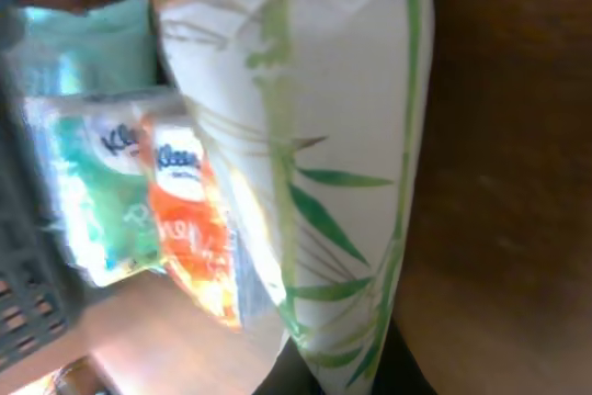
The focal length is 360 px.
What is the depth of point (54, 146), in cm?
12.0
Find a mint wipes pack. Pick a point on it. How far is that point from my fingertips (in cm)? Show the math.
Where the fingertips would meet: at (345, 327), depth ≈ 9.5 cm
Mint wipes pack: at (98, 182), depth ≈ 13.0 cm
Ahead = object depth - fingertip depth = 13.0 - 9.5 = 3.5 cm
Right of the fingertips ≈ -9.1 cm
Down from the fingertips ≈ -4.0 cm
Total distance = √(ahead² + right² + down²) = √(3.5² + (-9.1)² + (-4.0)²) = 10.5 cm
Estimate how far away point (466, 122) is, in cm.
7.6
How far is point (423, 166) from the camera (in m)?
0.086
